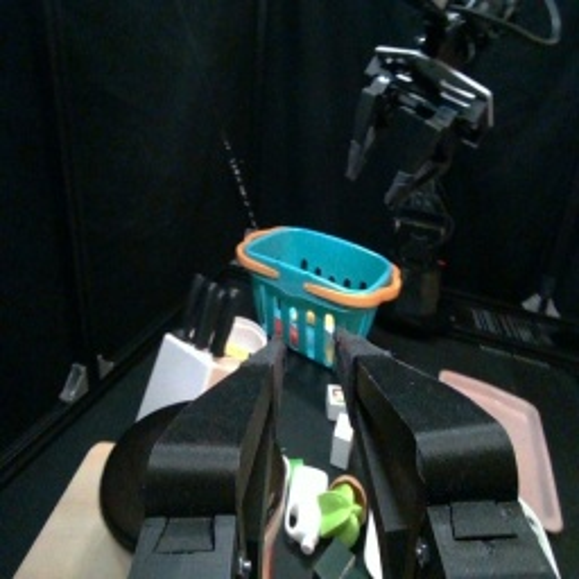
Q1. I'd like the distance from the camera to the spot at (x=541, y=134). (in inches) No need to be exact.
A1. 28

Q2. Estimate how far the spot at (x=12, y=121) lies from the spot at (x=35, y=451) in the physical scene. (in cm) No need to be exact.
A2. 28

